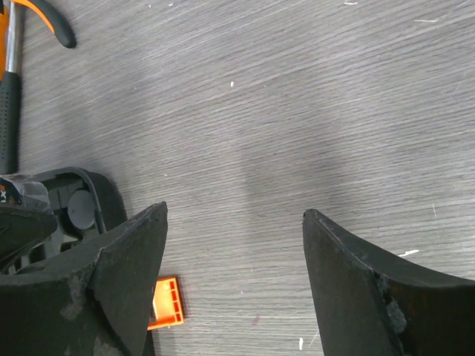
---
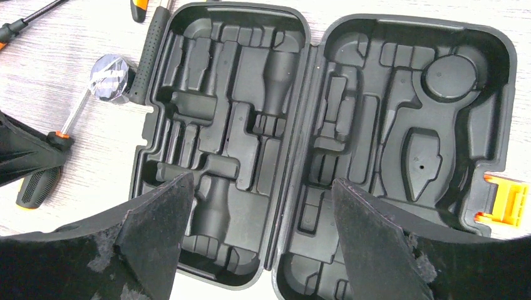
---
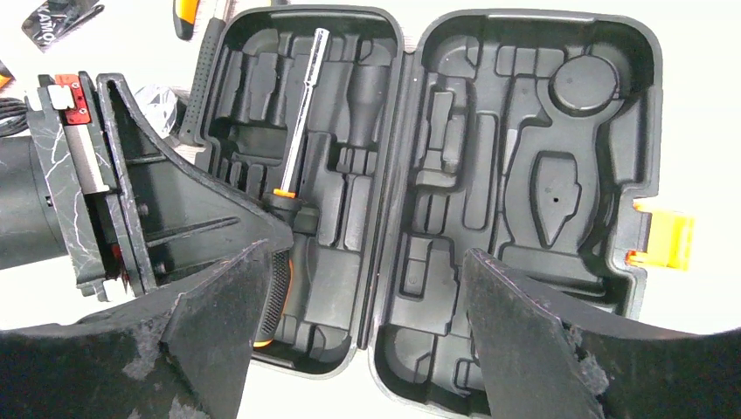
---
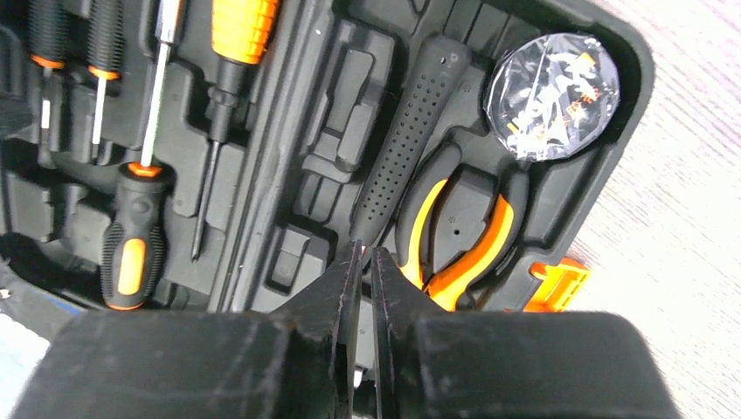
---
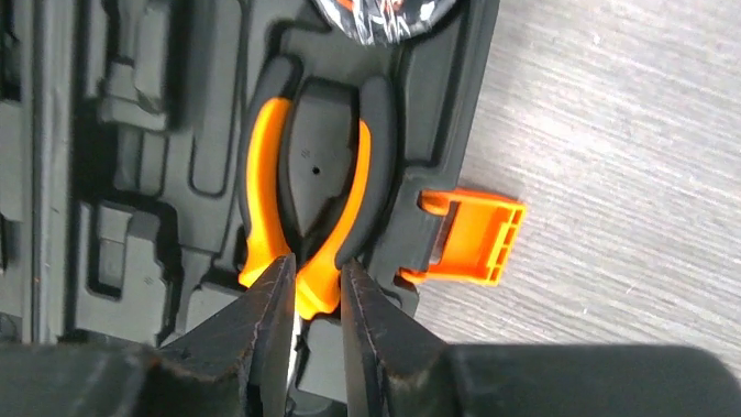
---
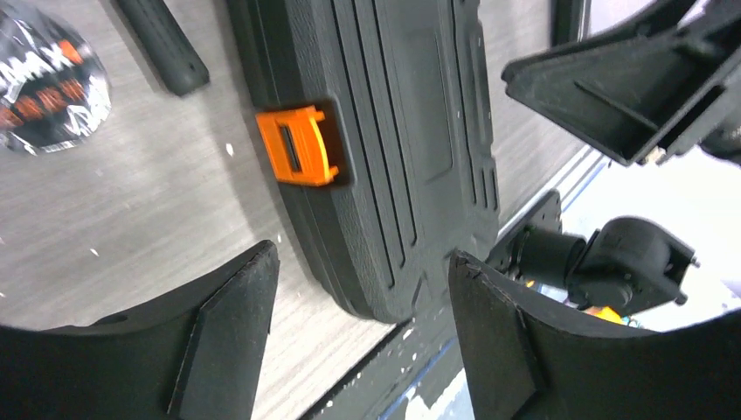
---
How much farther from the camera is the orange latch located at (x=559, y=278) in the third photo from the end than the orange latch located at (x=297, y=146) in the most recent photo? 30 mm
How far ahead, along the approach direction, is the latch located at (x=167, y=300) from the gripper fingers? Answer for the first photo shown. 6 mm
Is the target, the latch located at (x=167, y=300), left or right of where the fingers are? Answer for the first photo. left
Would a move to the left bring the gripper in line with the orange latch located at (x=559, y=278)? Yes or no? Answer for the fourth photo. no
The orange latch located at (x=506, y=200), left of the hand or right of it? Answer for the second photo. right
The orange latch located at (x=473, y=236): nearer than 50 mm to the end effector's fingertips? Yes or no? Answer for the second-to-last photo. no
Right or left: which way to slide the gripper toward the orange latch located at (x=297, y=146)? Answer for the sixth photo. left
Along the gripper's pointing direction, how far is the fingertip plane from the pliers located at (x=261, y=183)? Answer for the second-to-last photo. 42 mm
